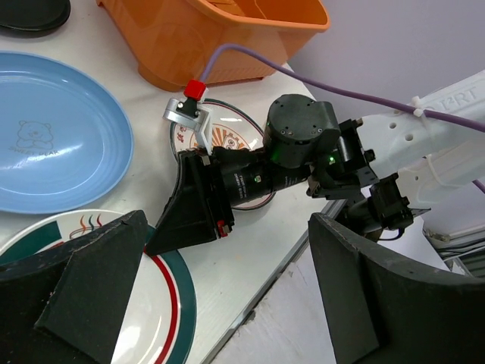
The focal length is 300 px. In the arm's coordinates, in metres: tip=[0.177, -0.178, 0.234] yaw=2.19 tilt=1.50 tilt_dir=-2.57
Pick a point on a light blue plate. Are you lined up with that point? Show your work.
Light blue plate: pixel (66, 134)
Going straight down, the gripper lands at: (111, 301)
Error right in the picture ~ -0.097 m
Error up in the picture ~ 0.174 m
Picture right, in the arm's axes = (cos(yaw), sin(yaw)) = (cos(2.19), sin(2.19)) = (-0.580, 0.814)
Picture up, in the arm's axes = (-sin(yaw), cos(yaw)) = (-0.814, -0.580)
Move = error right * picture right + error up * picture up = -0.097 * (-0.580, 0.814) + 0.174 * (-0.814, -0.580) = (-0.085, -0.180) m
New position = tip + move = (0.177, -0.178) + (-0.085, -0.180) = (0.092, -0.358) m
Distance to move = sqrt((-0.085)**2 + (-0.180)**2) = 0.199 m
Lined up (within 0.02 m)? 0.199 >= 0.02, so no
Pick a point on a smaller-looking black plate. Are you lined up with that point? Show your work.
Smaller-looking black plate: pixel (26, 15)
Going straight down, the gripper lands at: (111, 301)
Error right in the picture ~ -0.191 m
Error up in the picture ~ 0.316 m
Picture right, in the arm's axes = (cos(yaw), sin(yaw)) = (cos(2.19), sin(2.19)) = (-0.580, 0.814)
Picture up, in the arm's axes = (-sin(yaw), cos(yaw)) = (-0.814, -0.580)
Move = error right * picture right + error up * picture up = -0.191 * (-0.580, 0.814) + 0.316 * (-0.814, -0.580) = (-0.146, -0.339) m
New position = tip + move = (0.177, -0.178) + (-0.146, -0.339) = (0.031, -0.517) m
Distance to move = sqrt((-0.146)**2 + (-0.339)**2) = 0.369 m
Lined up (within 0.02 m)? 0.369 >= 0.02, so no
